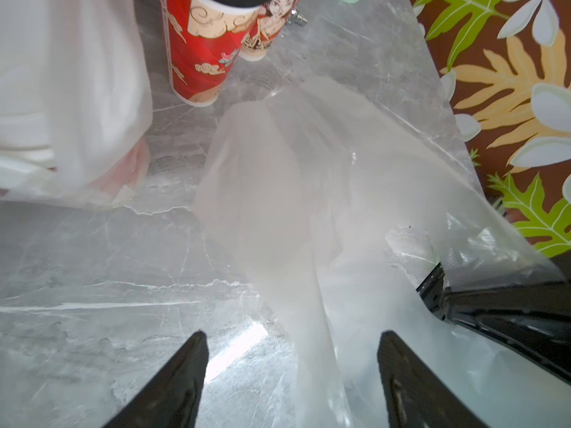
From the jaws, how far left or right is the plastic bag at (51,91)?
(A) right: 9.7 cm (B) left: 9.7 cm
B
you need to point at the plastic bag at (51,91) - up or down in your camera picture?
(A) up (B) down
A
if the hand moves 2.2 cm straight ahead, does it still fall short of the plastic bag at (51,91)
(A) Yes (B) No
A
